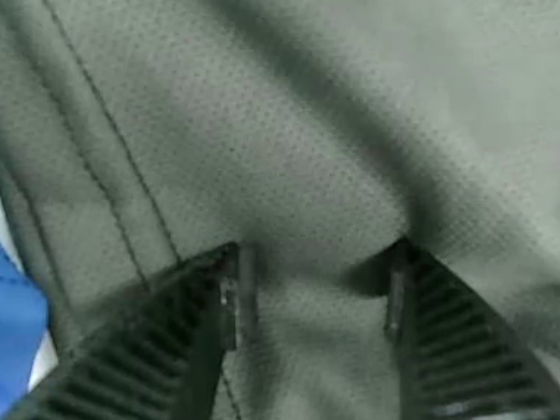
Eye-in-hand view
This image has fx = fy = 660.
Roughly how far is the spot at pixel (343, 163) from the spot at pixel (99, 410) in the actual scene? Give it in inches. approximately 2.3 inches
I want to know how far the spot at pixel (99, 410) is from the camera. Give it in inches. approximately 3.5 inches
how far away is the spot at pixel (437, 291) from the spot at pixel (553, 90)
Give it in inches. approximately 1.8 inches
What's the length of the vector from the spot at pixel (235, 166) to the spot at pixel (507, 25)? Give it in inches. approximately 2.2 inches
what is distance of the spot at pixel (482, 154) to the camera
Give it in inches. approximately 4.8 inches
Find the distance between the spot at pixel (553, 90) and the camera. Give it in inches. approximately 4.9 inches
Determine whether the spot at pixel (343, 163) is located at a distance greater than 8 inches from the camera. nope
